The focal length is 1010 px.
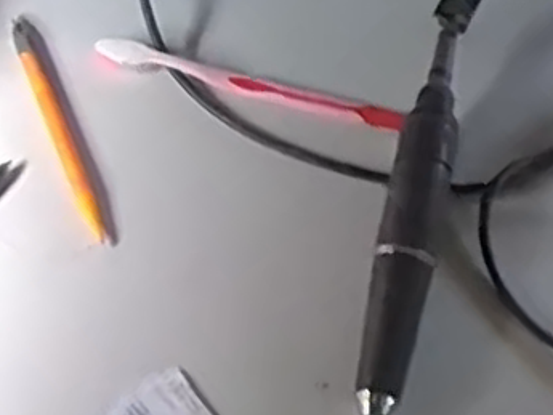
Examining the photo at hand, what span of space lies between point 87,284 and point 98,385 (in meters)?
0.045

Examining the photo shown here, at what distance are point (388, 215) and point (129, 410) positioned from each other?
5.40 inches

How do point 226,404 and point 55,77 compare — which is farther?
point 55,77

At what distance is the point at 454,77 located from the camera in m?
0.475

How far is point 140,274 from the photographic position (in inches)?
17.62

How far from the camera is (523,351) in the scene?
0.433 m

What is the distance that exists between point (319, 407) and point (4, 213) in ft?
0.546

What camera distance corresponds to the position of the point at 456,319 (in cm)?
43.3

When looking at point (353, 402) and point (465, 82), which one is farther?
point (465, 82)

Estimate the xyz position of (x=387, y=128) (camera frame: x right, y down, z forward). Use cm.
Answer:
(5.1, -3.6, 46.9)

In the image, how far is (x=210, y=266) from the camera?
1.457 ft

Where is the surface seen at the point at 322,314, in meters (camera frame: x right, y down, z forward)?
(0.020, 0.045, 0.430)

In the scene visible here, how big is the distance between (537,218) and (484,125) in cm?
5.6

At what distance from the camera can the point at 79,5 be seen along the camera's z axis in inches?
19.47

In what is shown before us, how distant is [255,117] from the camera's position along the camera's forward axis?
479 mm

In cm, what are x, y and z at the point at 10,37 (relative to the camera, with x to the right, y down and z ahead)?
(-13.0, -8.3, 48.7)

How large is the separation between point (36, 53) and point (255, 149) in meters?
0.120

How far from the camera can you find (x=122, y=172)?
0.466m

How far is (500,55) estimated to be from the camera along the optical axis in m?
0.496

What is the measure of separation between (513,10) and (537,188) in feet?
0.316
